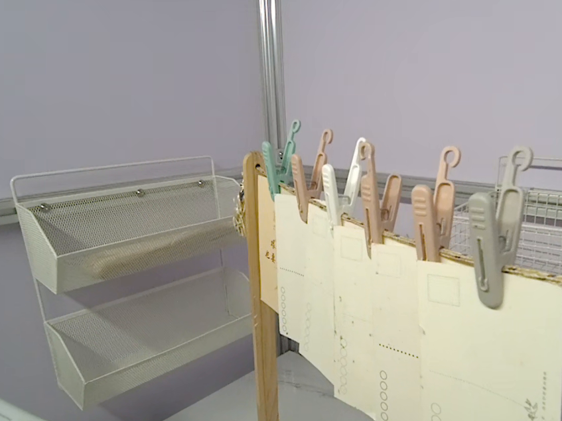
Give me the range from the camera to point [105, 148].
A) 5243 millimetres
B) 770 millimetres
C) 1459 millimetres
D) 2766 millimetres
B) 770 millimetres
Work out how far point [258, 373] is from point [105, 148].
A) 424 millimetres
B) 666 millimetres
A) 424 millimetres
Depth estimate for point [267, 293], please.
A) 522 millimetres
B) 334 millimetres
C) 815 millimetres
D) 214 millimetres
A) 522 millimetres
Could you estimate how far point [166, 246] is from the camera?
A) 687 millimetres
B) 1121 millimetres
A) 687 millimetres
Depth check: which is nearer the camera, point [258, 373] or point [341, 246]?
A) point [341, 246]
B) point [258, 373]
A) point [341, 246]
Work out how far point [166, 246] is from point [341, 246].
A) 400 millimetres
B) 256 millimetres
C) 624 millimetres
D) 975 millimetres
A) 400 millimetres
What distance separates point [1, 233] from the camera?
A) 683 millimetres
B) 977 millimetres
C) 1396 millimetres
D) 478 millimetres
A) 683 millimetres
